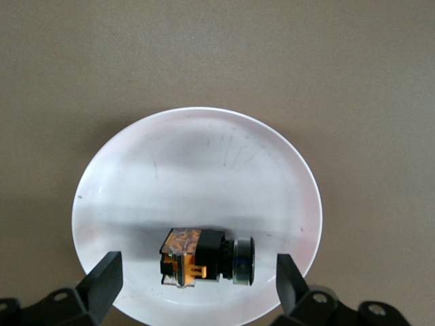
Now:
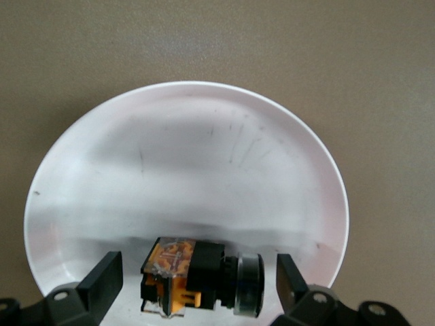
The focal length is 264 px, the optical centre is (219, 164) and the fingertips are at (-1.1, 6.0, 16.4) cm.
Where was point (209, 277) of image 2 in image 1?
[212, 254]
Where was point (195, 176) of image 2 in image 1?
[197, 177]
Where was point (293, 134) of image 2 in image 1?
[272, 141]
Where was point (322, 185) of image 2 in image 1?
[299, 180]
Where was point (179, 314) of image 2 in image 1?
[190, 285]
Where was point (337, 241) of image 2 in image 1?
[315, 224]
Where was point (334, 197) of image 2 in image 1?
[308, 188]
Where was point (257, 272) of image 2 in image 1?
[249, 250]
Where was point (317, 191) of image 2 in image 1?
[296, 185]
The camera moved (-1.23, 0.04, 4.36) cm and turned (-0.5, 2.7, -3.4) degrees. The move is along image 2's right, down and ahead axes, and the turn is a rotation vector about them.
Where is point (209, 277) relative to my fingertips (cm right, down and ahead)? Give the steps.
Same point in image 1: (212, 254)
Lens distortion: small
Corrected for the turn = (212, 254) rotated by (0.5, -2.7, 3.4) degrees = (194, 251)
Shift in y = 251 - 277 = -26 px
Pixels from centre = 251 - 164 = 87 px
Depth = (focal length * move down - pixels from centre * move ahead) / shift = (264 * 0.04 - 87 * 4.36) / (-26) = (10.56 - 379.32) / (-26) = -368.76 / (-26) = 14.2 cm
Right of the camera = (x - centre x) * depth / focal length = (209 - 219) * 14.2 / 264 = -0.5 cm
Down from the camera = (y - centre y) * depth / focal length = (277 - 164) * 14.2 / 264 = 6.1 cm
From the fingertips = (right, down, depth) - fingertips = (-0.5, 6.1, 14.2) - (-1.1, 6.0, 16.4) = (0.6, 0.1, -2.2) cm
Between the fingers? yes
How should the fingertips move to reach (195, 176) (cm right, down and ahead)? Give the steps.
Same point in image 1: (197, 177)
Lens distortion: small
Corrected for the turn = (197, 177) rotated by (0.5, -2.7, 3.4) degrees = (184, 173)
Shift in x = 184 - 195 = -11 px
Pixels from centre = 184 - 219 = -35 px
Depth = (focal length * move right - pixels from centre * move ahead) / shift = (264 * (-1.23) - (-35) * 4.36) / (-11) = (-324.72 - (-152.6)) / (-11) = -172.12 / (-11) = 15.6 cm
Right of the camera = (x - centre x) * depth / focal length = (195 - 219) * 15.6 / 264 = -1.4 cm
Down from the camera = (y - centre y) * depth / focal length = (176 - 164) * 15.6 / 264 = 0.7 cm
From the fingertips = (right, down, depth) - fingertips = (-1.4, 0.7, 15.6) - (-1.1, 6.0, 16.4) = (-0.3, -5.3, -0.8) cm
Between the fingers? no
